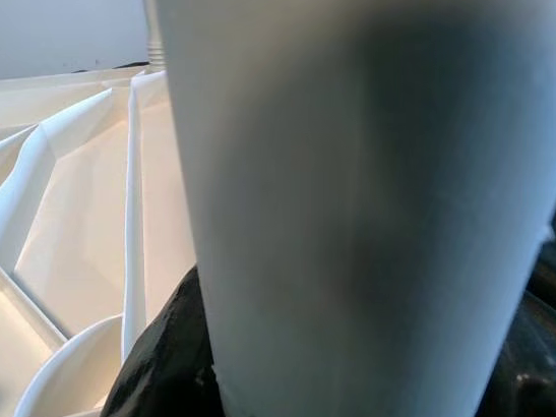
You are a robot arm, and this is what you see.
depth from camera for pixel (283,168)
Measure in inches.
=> Estimated at 2 in.
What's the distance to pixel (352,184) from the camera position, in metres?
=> Pixel (352,184) sits about 0.05 m away.
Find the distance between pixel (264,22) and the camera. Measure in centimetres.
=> Roughly 5 cm from the viewpoint.
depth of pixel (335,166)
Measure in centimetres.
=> It's about 5 cm away.
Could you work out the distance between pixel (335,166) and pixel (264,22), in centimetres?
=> They're about 2 cm apart.
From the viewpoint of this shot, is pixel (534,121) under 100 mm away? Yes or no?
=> yes
